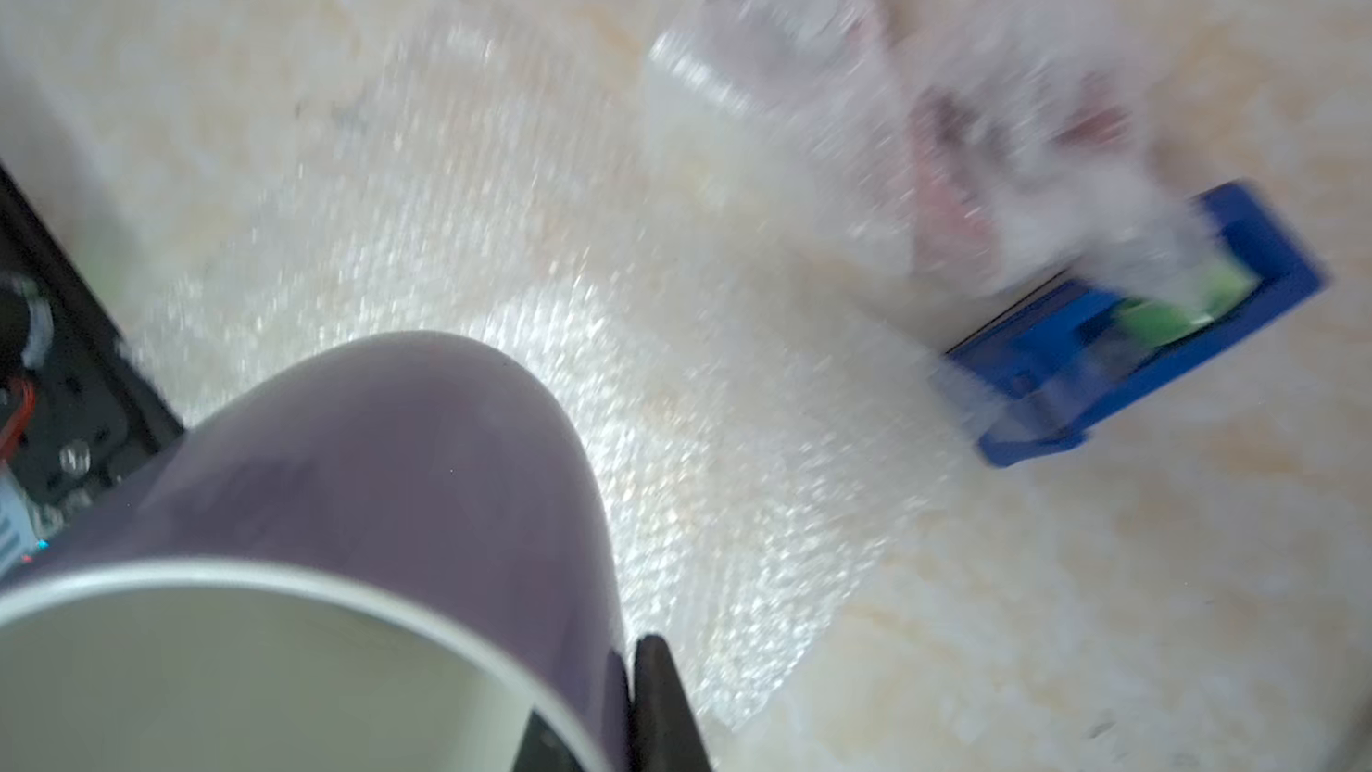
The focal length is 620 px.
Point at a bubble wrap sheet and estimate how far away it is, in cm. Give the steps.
Position in the image: (465, 208)
Edges: (294, 170), (833, 613)
Size in the image = √((833 - 294)² + (613 - 170)²) = 698 px
Real size ≈ 40.5 cm
Distance = focal length × real size / size in the image = 620 × 40.5 / 698 = 36.0 cm
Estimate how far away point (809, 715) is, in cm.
32.8
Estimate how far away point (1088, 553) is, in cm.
33.4
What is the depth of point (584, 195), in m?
0.38
